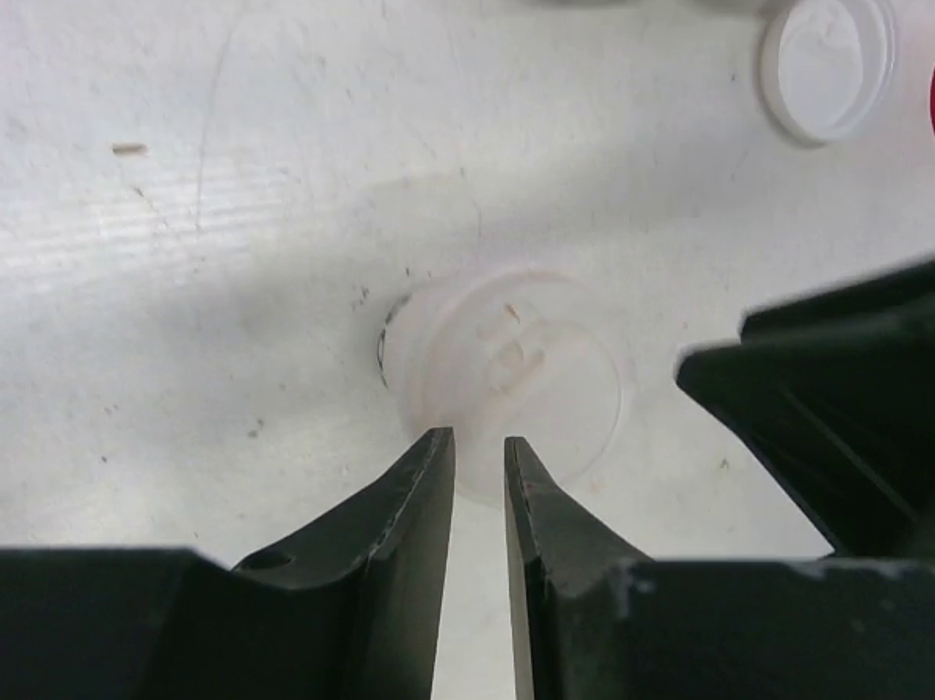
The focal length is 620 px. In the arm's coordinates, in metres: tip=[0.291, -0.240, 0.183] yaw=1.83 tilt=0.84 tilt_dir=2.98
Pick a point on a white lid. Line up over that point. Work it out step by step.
White lid: at (830, 46)
Going straight down, the gripper lands at: (419, 410)
Error right in the image ≈ 0.292 m
Error up in the image ≈ 0.187 m
Image right, in the arm's axes = (cos(yaw), sin(yaw)) = (cos(1.83), sin(1.83)) = (-0.256, 0.967)
Image up, in the arm's axes = (-sin(yaw), cos(yaw)) = (-0.967, -0.256)
Move = error right * image right + error up * image up = 0.292 * (-0.256, 0.967) + 0.187 * (-0.967, -0.256) = (-0.256, 0.234) m
New position = tip + move = (0.291, -0.240) + (-0.256, 0.234) = (0.035, -0.006) m
Distance to move = sqrt((-0.256)^2 + 0.234^2) = 0.347 m
Lined up already (within 0.02 m)? 0.347 >= 0.02, so no
